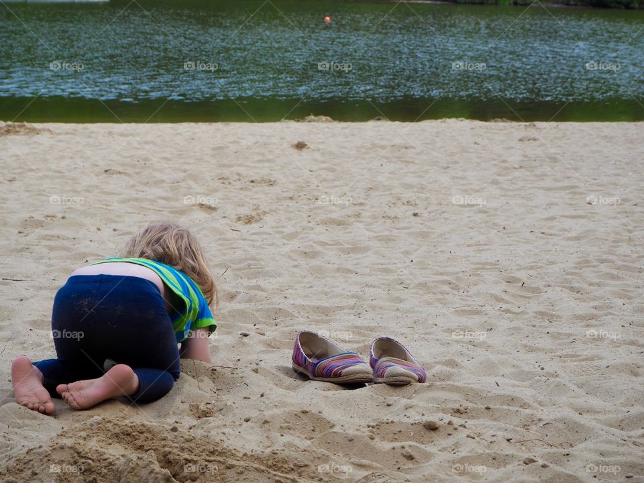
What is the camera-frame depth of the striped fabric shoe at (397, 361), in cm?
312.7
